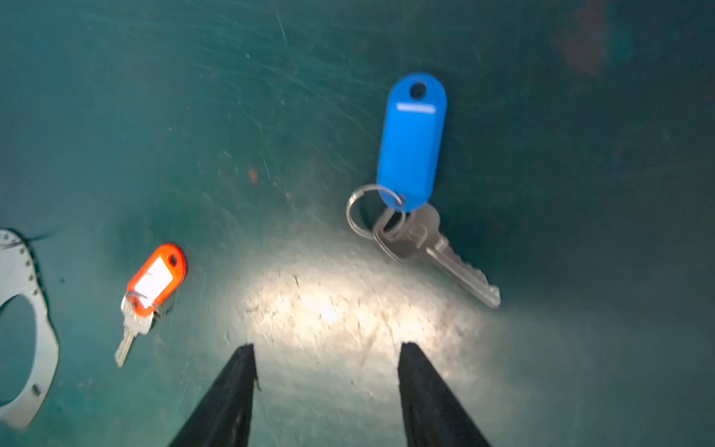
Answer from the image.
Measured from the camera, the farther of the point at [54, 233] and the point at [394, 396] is the point at [54, 233].
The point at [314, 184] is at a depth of 14 centimetres.
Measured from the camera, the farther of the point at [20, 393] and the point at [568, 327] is the point at [20, 393].
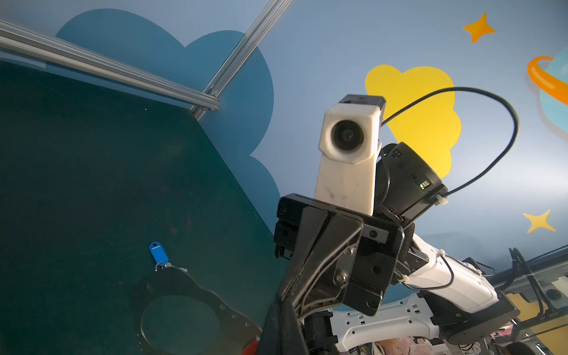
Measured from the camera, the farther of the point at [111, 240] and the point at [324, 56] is the point at [324, 56].
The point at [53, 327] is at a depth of 24 centimetres.
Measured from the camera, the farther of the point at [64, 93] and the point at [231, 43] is the point at [231, 43].
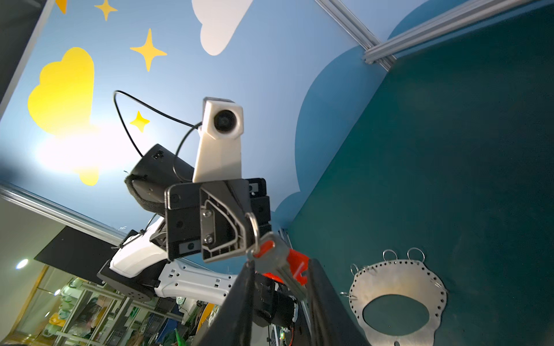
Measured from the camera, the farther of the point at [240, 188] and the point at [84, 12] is the point at [84, 12].
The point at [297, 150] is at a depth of 74 centimetres.
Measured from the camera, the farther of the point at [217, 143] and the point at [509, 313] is the point at [509, 313].
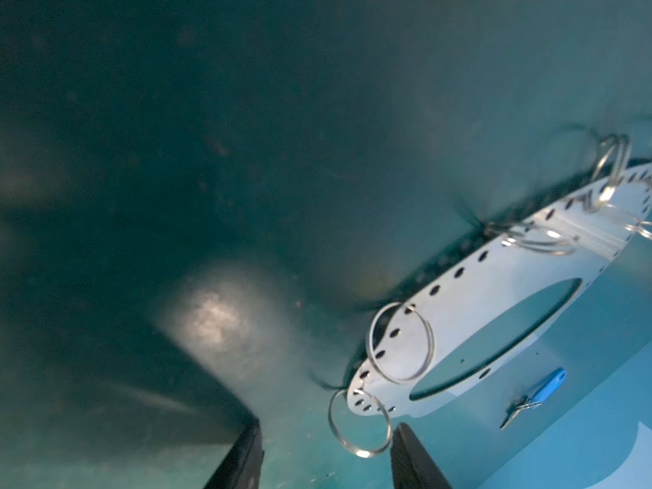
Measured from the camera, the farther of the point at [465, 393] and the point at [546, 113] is the point at [465, 393].
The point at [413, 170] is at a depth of 7 centimetres.
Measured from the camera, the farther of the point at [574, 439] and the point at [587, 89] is the point at [574, 439].
